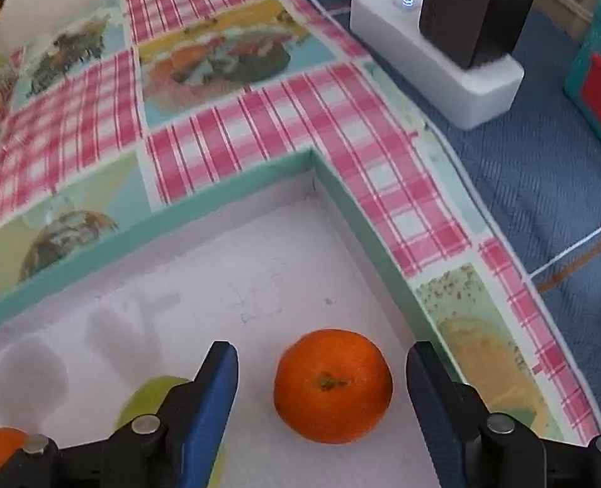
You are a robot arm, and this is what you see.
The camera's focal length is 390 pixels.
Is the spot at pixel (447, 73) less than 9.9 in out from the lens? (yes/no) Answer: Yes.
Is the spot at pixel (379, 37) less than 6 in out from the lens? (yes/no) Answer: No.
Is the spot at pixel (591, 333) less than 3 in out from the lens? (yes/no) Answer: No.
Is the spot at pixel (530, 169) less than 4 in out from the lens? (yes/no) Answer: No.
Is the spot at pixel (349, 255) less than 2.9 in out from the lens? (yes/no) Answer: No.
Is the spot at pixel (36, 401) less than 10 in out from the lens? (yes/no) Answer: Yes.
